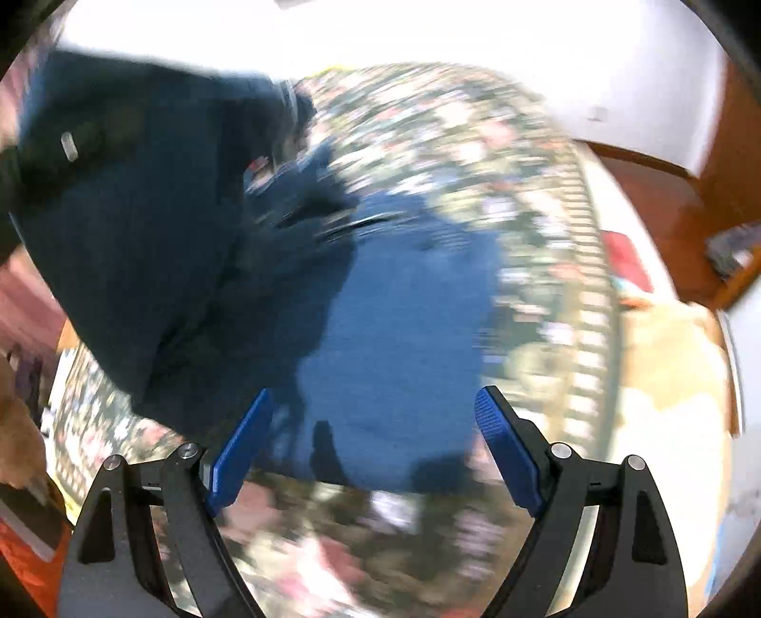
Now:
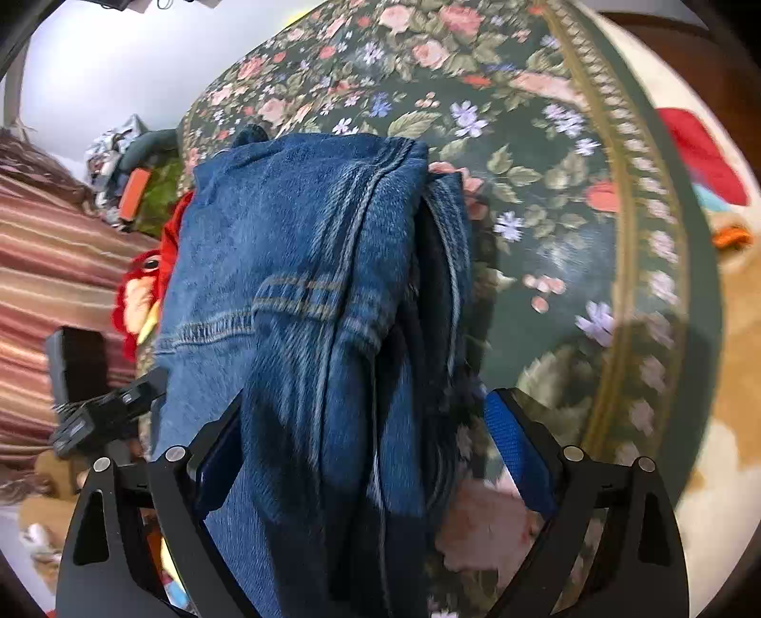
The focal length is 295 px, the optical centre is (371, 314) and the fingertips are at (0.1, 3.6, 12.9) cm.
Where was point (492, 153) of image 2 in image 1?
[501, 233]
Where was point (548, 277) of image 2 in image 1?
[525, 305]
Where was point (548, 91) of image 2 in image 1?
[542, 206]
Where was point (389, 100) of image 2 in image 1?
[444, 178]
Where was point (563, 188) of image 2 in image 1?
[543, 262]
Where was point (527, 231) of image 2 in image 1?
[516, 280]
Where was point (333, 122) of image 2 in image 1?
[398, 177]
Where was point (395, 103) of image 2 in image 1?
[447, 182]
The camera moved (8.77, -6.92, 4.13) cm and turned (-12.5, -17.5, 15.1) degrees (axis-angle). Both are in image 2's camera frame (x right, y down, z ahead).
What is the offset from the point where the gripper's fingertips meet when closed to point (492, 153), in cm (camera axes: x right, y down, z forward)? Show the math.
Match in image 1: (501, 233)
Lens distortion: significant, but it mostly cancels in the depth
With the camera's turn undone = (501, 233) rotated by (12.5, 17.5, -15.1) degrees = (607, 73)
Shift in x = 607 − 492 = 115 px
Pixels from centre = 607 − 371 = 236 px
Depth = (focal length × move right − pixels from centre × move ahead) / shift = (295 × 8.77 − 236 × 4.13) / 115 = (2587.15 − 974.68) / 115 = 1612.47 / 115 = 14.0 cm
Right of the camera ≈ 7.0 cm
Down from the camera ≈ -9.2 cm
Offset = (right, down, depth) − fingertips = (7.0, -9.2, 14.0) − (0.1, 3.6, 12.9) = (6.9, -12.8, 1.1) cm
If I closed now, would that point be between the fingertips? no
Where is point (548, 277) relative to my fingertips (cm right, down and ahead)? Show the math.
Match in image 1: (525, 305)
Lens distortion: too large to triangulate
Estimated depth ≈ 11.2 cm
Right of the camera ≈ 7.8 cm
Down from the camera ≈ -1.6 cm
Offset = (right, down, depth) − fingertips = (7.8, -1.6, 11.2) − (0.1, 3.6, 12.9) = (7.7, -5.2, -1.7) cm
If I closed now, would that point be between the fingertips? no
